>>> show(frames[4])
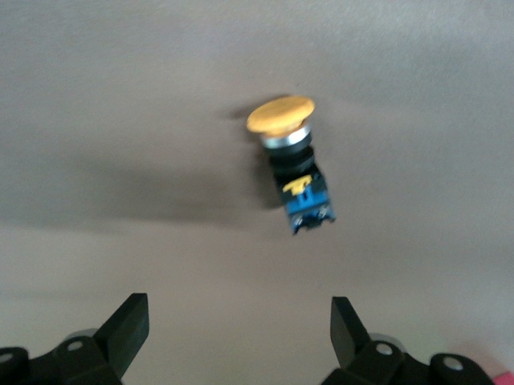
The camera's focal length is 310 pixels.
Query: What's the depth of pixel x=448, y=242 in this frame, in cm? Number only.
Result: 26.5
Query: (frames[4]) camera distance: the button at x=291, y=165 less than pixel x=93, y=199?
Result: Yes.
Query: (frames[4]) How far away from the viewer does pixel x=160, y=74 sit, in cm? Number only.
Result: 17.6
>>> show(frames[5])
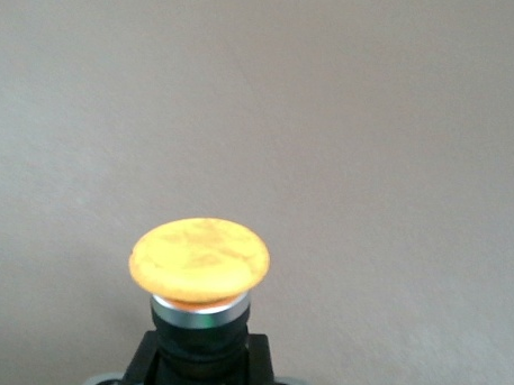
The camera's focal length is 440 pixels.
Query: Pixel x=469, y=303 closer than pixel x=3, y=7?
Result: Yes.
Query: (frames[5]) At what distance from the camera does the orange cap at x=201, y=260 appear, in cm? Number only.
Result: 11.3
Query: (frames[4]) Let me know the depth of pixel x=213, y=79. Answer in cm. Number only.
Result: 18.1
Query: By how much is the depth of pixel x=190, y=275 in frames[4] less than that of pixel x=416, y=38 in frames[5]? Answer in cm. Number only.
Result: 5.3
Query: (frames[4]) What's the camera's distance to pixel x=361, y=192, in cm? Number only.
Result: 23.1
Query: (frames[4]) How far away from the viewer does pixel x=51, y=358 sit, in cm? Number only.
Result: 10.2
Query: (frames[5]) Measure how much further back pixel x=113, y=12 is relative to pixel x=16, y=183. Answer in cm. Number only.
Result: 4.3
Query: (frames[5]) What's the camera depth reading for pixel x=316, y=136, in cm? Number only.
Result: 28.3
